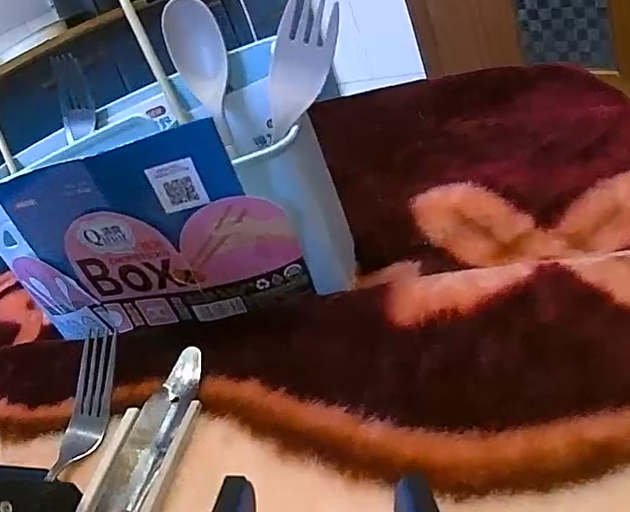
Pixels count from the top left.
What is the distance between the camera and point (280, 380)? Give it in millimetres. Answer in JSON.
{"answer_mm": 203}
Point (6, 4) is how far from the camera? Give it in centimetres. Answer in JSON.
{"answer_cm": 115.9}
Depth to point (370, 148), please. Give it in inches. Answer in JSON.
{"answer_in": 15.0}
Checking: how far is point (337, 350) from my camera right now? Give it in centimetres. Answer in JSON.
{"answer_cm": 20.8}
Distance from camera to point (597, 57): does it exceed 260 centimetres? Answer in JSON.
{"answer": false}
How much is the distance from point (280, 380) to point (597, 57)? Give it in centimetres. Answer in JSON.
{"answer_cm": 138.6}
